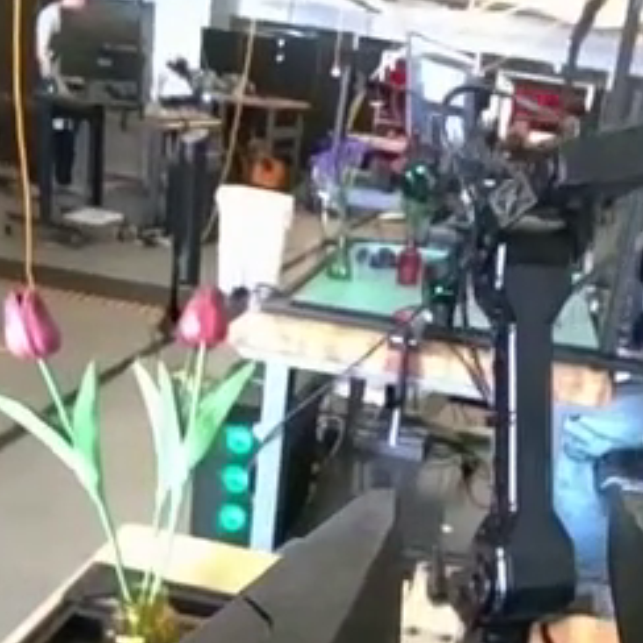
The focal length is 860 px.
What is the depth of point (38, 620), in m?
0.72
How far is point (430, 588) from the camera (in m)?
0.85
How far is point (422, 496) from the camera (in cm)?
262.6
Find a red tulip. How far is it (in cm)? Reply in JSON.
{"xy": [30, 328], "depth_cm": 56.5}
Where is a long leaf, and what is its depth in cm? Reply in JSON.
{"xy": [19, 415], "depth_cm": 58.2}
